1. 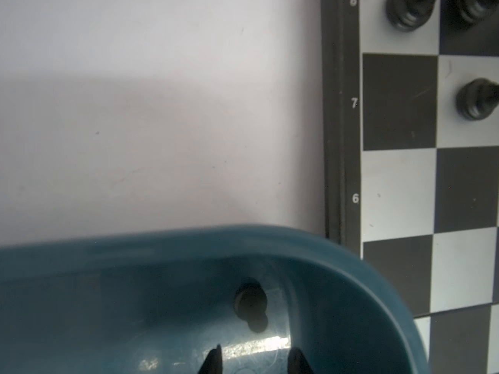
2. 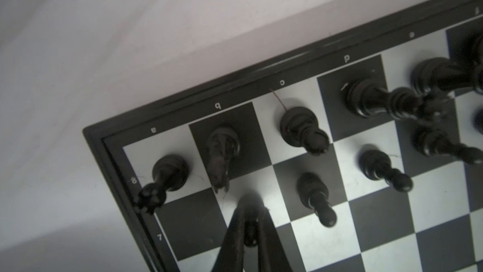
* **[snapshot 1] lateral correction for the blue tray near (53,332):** left
